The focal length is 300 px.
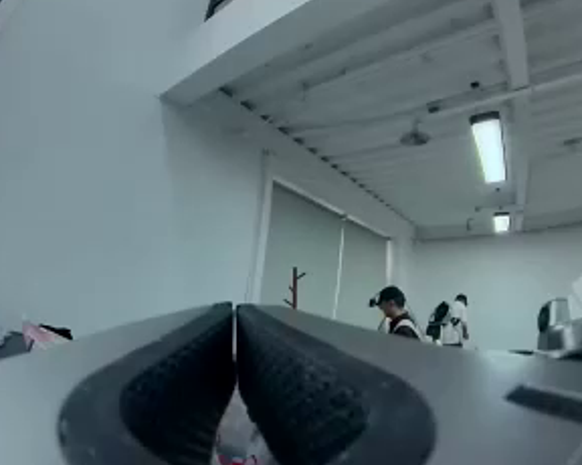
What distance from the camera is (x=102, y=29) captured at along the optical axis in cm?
157.5

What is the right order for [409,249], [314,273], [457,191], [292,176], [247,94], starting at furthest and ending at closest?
[409,249]
[457,191]
[314,273]
[292,176]
[247,94]

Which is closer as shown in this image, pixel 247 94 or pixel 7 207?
pixel 7 207

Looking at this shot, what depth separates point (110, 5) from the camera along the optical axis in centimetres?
159.1

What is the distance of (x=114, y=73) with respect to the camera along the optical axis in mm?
1701

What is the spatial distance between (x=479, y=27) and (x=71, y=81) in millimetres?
2719

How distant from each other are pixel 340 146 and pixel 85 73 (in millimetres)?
2718

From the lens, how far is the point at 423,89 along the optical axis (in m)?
2.291

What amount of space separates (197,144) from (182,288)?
1.154 metres

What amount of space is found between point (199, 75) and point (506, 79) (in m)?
2.386

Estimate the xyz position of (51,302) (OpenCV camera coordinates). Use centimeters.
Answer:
(-135.8, 49.2, 149.8)

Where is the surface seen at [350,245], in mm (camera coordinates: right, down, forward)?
(897, 209, 4743)

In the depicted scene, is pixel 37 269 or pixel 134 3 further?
pixel 134 3

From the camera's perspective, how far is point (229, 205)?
264.2 centimetres

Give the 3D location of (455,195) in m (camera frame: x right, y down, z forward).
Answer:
(2.611, -0.487, 4.682)

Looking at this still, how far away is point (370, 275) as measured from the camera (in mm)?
5360

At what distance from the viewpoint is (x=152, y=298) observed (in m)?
2.055

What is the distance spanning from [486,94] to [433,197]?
9.137 feet

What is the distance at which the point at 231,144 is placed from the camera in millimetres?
2658

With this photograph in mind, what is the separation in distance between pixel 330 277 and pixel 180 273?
2432mm

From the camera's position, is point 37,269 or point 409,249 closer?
point 37,269

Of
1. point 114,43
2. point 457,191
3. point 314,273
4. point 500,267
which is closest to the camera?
point 114,43

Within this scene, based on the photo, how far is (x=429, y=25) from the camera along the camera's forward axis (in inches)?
64.06
